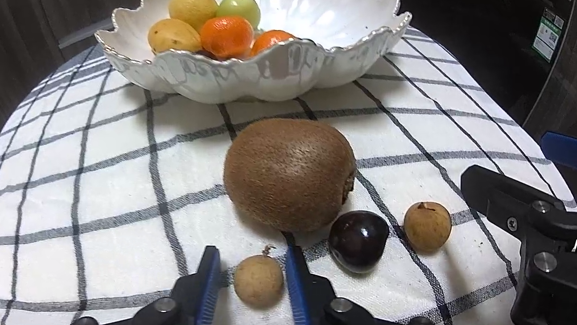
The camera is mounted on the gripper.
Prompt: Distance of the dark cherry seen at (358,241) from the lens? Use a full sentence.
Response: From the look of it, the dark cherry seen at (358,241) is 112mm from the camera.

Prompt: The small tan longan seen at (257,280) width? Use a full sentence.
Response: Width-wise, the small tan longan seen at (257,280) comes in at 22mm.

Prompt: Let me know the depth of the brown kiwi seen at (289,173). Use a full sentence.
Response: In this image, the depth of the brown kiwi seen at (289,173) is roughly 108mm.

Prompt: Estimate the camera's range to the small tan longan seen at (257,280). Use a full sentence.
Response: Measured from the camera, the small tan longan seen at (257,280) is 106mm away.

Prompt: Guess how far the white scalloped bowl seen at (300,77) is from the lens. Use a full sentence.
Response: The camera is separated from the white scalloped bowl seen at (300,77) by 152mm.

